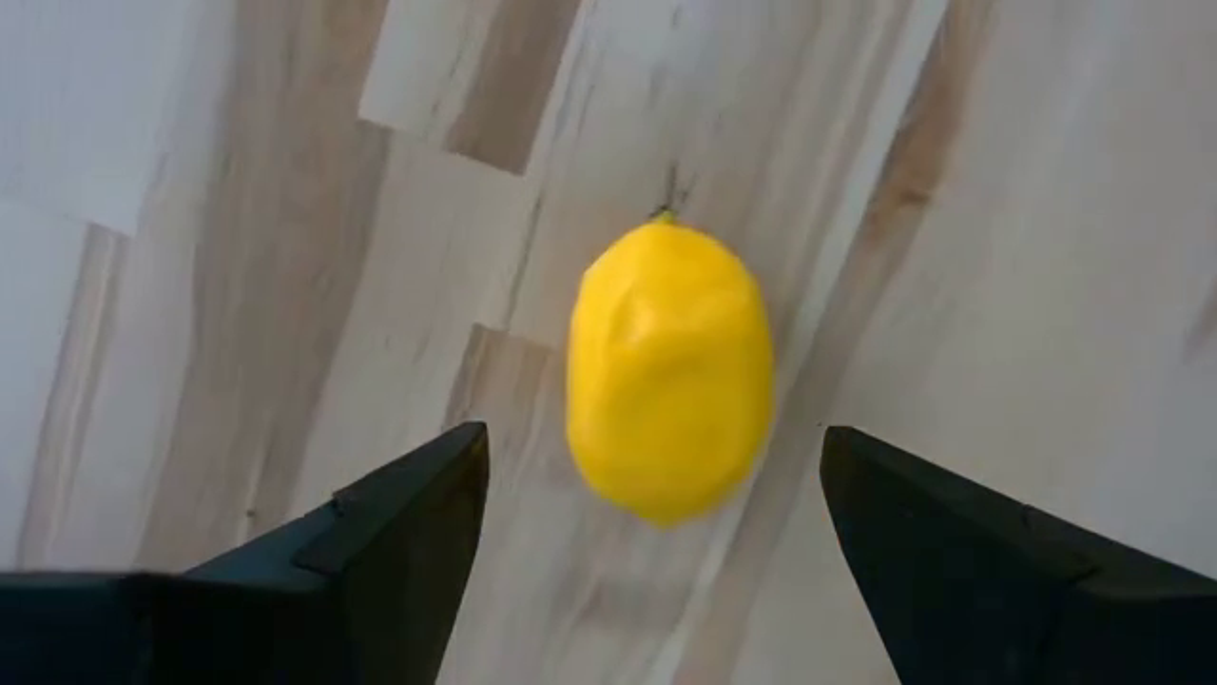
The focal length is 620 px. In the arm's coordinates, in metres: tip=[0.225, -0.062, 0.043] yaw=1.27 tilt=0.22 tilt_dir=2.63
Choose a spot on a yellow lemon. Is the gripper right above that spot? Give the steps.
Yellow lemon: at (670, 371)
Where the gripper would land: (659, 431)
Offset right in the picture ≈ 0.002 m
Offset up in the picture ≈ 0.012 m
Picture right, in the arm's axes = (cos(yaw), sin(yaw)) = (cos(1.27), sin(1.27)) = (0.296, 0.955)
Picture up, in the arm's axes = (-sin(yaw), cos(yaw)) = (-0.955, 0.296)
Move = offset right × picture right + offset up × picture up = 0.002 × (0.296, 0.955) + 0.012 × (-0.955, 0.296) = (-0.011, 0.005) m
Target = tip + move = (0.225, -0.062) + (-0.011, 0.005) = (0.214, -0.057) m
Length of the move = √((-0.011)² + 0.005²) = 0.012 m
Lined up (within 0.02 m)? 0.012 < 0.02, so yes
